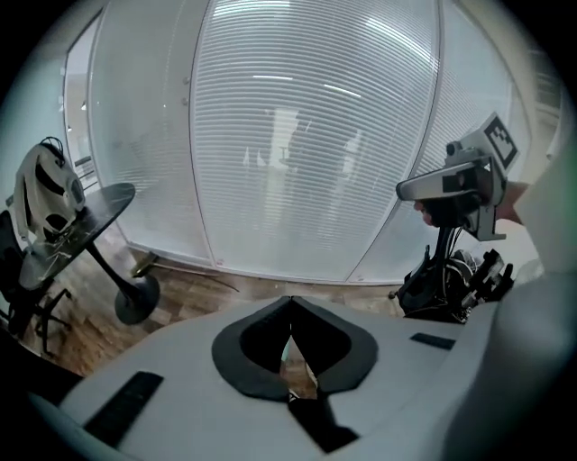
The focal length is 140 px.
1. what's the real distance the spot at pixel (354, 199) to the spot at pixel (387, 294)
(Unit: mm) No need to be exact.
1055mm
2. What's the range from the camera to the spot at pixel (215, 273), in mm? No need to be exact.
992mm
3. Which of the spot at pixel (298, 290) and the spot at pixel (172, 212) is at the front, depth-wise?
The spot at pixel (172, 212)
